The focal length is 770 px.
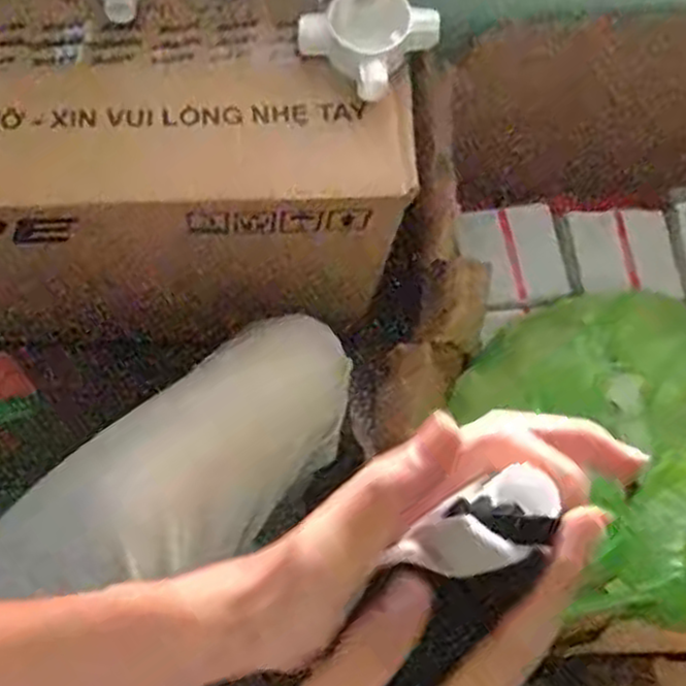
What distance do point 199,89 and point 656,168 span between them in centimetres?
56.6

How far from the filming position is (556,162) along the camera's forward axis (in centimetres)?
95.1

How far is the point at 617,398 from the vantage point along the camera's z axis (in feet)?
2.64

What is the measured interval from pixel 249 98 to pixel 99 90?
119 mm

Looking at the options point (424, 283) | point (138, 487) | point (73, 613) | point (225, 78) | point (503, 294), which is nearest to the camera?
point (73, 613)

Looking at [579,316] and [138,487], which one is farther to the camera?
[579,316]

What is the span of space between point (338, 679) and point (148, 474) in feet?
1.06

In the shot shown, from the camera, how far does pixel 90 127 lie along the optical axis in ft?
2.03

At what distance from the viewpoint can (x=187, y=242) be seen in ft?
2.07

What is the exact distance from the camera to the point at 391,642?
0.26 m

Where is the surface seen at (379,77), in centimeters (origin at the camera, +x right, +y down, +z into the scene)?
(2.6, -20.2, 63.1)

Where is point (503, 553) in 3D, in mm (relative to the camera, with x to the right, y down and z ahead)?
(52, 69, 251)

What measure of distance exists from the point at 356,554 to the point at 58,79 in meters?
0.51

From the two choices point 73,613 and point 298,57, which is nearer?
point 73,613

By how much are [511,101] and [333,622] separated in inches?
29.55

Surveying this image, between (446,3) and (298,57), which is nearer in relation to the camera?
(298,57)

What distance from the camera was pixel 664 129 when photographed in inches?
36.47

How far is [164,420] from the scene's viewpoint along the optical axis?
584 millimetres

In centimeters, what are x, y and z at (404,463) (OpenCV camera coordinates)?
(2.0, 4.1, 25.8)

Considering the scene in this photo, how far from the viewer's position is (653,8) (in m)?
0.85

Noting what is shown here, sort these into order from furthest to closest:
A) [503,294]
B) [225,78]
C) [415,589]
[503,294] → [225,78] → [415,589]

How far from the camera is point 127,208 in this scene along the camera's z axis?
0.61 meters

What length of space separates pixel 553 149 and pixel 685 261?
0.20 meters
